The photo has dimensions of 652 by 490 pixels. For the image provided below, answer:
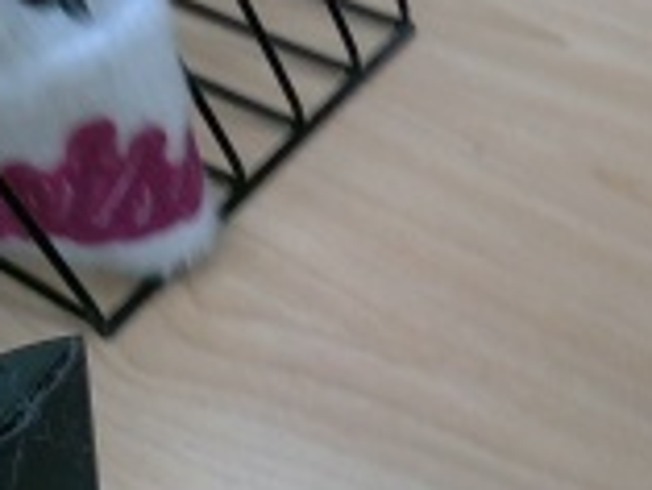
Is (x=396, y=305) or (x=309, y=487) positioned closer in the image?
(x=309, y=487)

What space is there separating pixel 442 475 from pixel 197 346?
2.96 inches

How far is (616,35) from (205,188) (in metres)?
0.162

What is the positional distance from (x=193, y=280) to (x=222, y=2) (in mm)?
133

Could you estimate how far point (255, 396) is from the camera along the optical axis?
234mm

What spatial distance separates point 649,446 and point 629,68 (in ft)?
0.480

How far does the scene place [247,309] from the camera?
0.253 meters

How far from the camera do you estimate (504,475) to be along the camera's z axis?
21.6cm

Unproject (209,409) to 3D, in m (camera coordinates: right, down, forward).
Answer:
(-0.030, 0.043, 0.233)

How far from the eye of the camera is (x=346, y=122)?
0.301m

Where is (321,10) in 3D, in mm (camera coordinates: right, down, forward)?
(-1, -85, 340)

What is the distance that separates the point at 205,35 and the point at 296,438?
0.169 metres

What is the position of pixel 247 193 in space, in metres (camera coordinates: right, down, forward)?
(-0.024, -0.015, 0.280)

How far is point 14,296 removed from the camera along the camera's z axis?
0.260 m

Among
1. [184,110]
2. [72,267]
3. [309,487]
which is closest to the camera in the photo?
[309,487]

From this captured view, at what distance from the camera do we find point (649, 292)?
0.249 metres

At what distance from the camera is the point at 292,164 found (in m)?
0.290

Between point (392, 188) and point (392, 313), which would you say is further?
point (392, 188)

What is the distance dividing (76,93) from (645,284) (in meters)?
0.159

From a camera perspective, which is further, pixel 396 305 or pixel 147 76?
pixel 396 305

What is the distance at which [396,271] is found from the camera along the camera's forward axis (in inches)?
10.19

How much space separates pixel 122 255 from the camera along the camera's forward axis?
24.9 centimetres

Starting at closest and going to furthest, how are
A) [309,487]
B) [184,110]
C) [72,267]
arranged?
[309,487], [184,110], [72,267]
